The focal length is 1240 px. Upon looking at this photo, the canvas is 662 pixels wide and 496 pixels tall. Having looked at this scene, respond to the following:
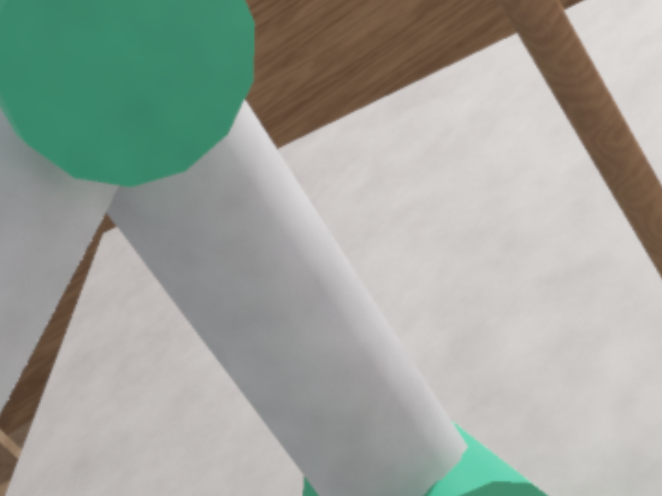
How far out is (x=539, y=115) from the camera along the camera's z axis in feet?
3.51

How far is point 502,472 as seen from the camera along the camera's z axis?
60.0 centimetres

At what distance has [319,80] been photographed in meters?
2.66

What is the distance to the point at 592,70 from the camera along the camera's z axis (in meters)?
0.36

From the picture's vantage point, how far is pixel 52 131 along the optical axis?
446 millimetres

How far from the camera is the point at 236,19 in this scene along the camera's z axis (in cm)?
46.5

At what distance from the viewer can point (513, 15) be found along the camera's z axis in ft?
1.15
